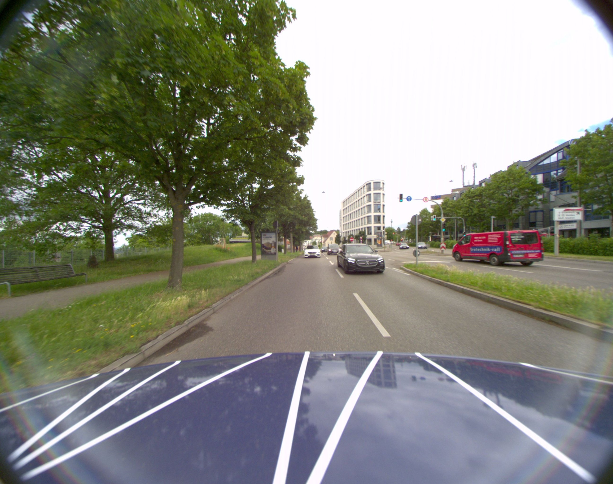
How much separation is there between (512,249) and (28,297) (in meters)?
19.5

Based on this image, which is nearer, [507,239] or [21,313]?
[21,313]

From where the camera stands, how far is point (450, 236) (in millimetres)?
71863

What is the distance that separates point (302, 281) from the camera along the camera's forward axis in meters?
9.33

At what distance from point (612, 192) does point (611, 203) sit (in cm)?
204

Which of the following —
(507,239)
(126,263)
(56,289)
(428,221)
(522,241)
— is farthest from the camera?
(428,221)

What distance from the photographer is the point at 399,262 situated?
18412 mm

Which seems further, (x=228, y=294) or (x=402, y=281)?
(x=402, y=281)

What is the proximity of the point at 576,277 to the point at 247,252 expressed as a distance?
28.6 metres

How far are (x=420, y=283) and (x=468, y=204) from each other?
160ft

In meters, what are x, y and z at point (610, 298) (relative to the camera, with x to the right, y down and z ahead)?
(8.62, 1.53, 6.14)

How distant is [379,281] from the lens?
10002 mm

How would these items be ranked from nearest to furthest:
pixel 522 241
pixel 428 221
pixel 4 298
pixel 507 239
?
pixel 4 298 < pixel 522 241 < pixel 507 239 < pixel 428 221

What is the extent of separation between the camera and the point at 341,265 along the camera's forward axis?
12052 millimetres

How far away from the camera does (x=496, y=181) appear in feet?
126

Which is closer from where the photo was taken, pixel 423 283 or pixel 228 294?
pixel 228 294

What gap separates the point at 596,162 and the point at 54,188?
4418cm

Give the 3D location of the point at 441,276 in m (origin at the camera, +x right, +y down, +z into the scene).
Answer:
(5.79, 1.39, 9.30)

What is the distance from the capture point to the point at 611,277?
925 cm

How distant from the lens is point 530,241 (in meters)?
10.2

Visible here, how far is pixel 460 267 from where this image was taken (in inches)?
555

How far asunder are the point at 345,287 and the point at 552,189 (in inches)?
2016

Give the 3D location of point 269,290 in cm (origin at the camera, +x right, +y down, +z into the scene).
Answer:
(-136, 167, 776)
